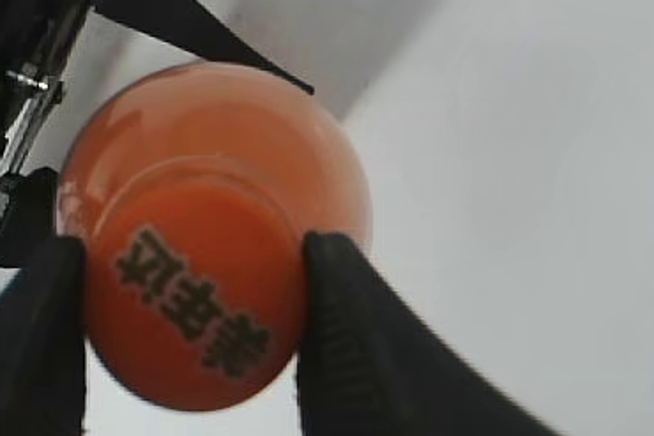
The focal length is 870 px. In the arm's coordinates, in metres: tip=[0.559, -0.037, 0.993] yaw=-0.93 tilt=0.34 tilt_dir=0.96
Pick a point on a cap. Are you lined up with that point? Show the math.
Cap: pixel (197, 290)
Spot straight below the gripper: (197, 305)
Error right in the picture ≈ 0.001 m
Error up in the picture ≈ 0.007 m
Picture right, in the arm's axes = (cos(yaw), sin(yaw)) = (cos(-0.93), sin(-0.93)) = (0.598, -0.802)
Picture up, in the arm's axes = (-sin(yaw), cos(yaw)) = (0.802, 0.598)
Move = error right × picture right + error up × picture up = 0.001 × (0.598, -0.802) + 0.007 × (0.802, 0.598) = (0.006, 0.003) m
Goal = tip + move = (0.559, -0.037) + (0.006, 0.003) = (0.565, -0.034) m
Distance to move = √(0.006² + 0.003²) = 0.007 m
Lined up (within 0.02 m)? 0.007 < 0.02, so yes
